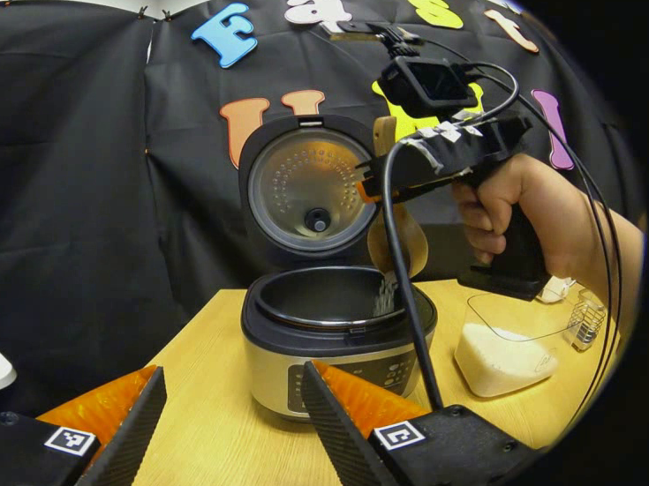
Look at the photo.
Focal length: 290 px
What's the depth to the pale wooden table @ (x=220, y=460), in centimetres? It's about 19.3 centimetres away.
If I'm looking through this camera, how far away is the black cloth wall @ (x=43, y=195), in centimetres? I'd estimate 42.5 centimetres.
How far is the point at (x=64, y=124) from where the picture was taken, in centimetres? 44.5 centimetres.
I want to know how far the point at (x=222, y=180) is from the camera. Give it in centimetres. Somewhere near 74.5 centimetres.
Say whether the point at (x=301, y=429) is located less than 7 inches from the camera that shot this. Nope
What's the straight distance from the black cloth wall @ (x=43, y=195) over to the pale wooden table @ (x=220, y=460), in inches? Somewhere around 30.1 inches.
